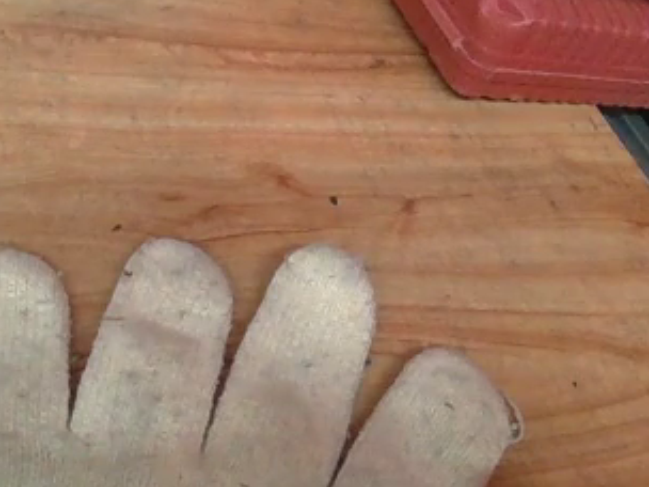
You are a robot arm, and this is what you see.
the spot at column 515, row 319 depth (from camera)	0.242 meters.
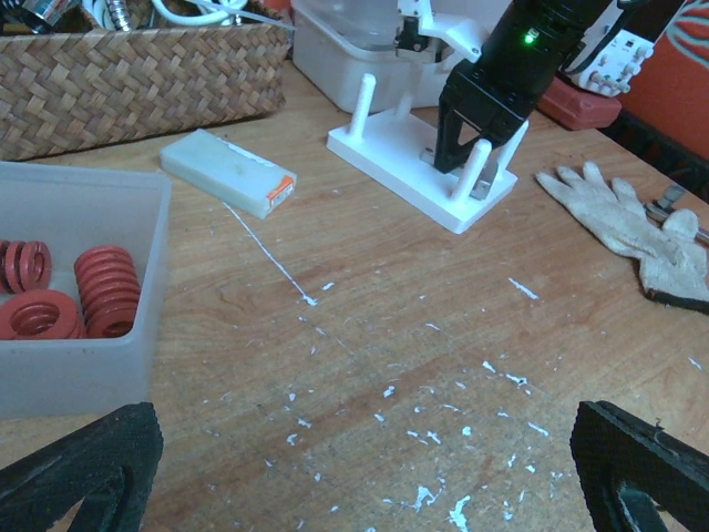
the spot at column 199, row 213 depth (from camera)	0.320 meters.
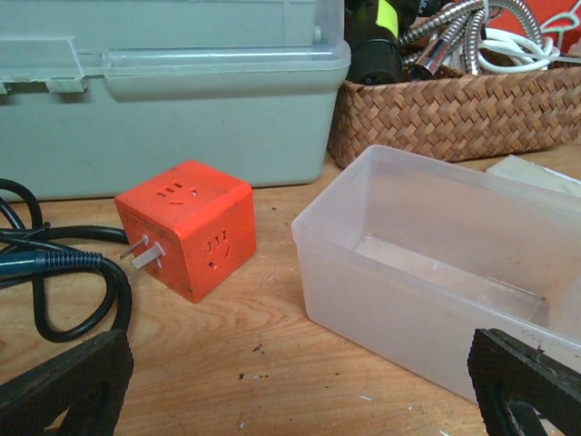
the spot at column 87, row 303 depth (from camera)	0.218 meters.
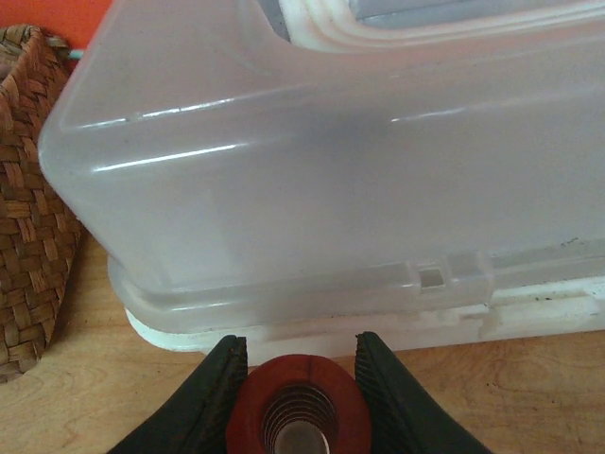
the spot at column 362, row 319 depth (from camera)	0.111 meters.
